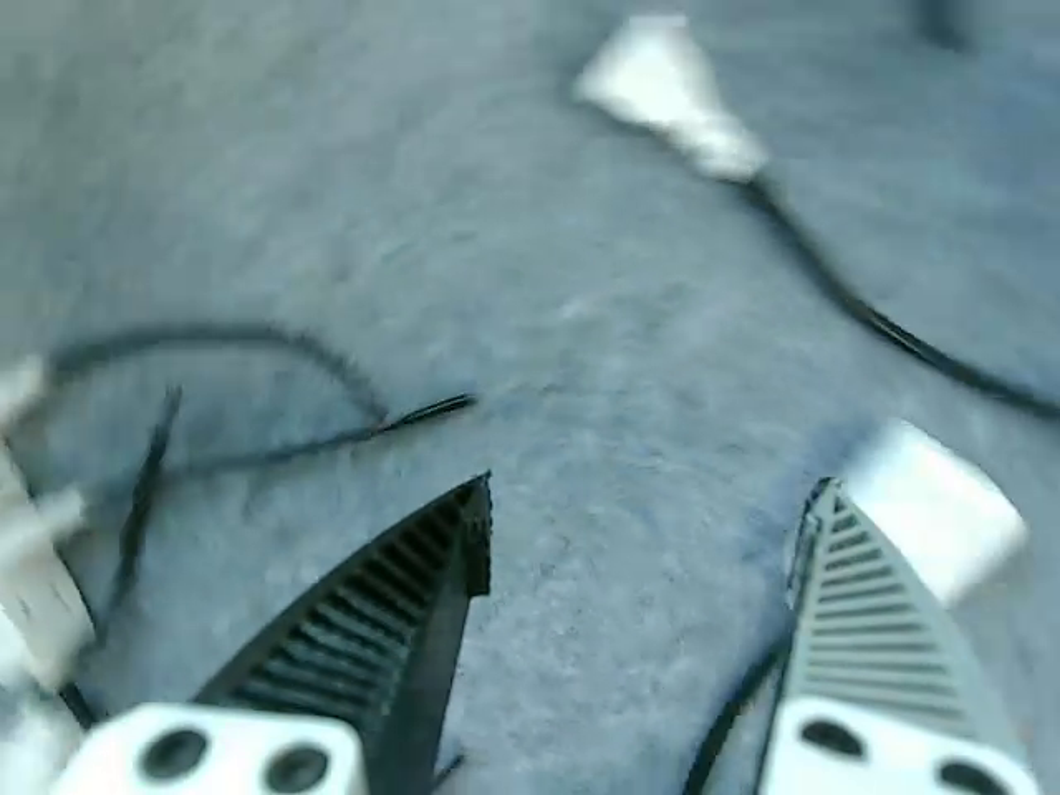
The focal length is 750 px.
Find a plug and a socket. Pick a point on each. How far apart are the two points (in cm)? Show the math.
Plug: at (663, 83), depth ≈ 20.9 cm
Socket: at (936, 505), depth ≈ 19.7 cm
Gap in the image plane ≈ 13.5 cm
Depth gap = 20.9 - 19.7 = 1.2 cm
Total distance = √(gap in the image plane² + depth gap²) = √(13.5² + 1.2²) = 13.6 cm
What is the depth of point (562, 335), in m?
0.219
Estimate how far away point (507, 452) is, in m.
0.225
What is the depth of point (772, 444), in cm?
20.6
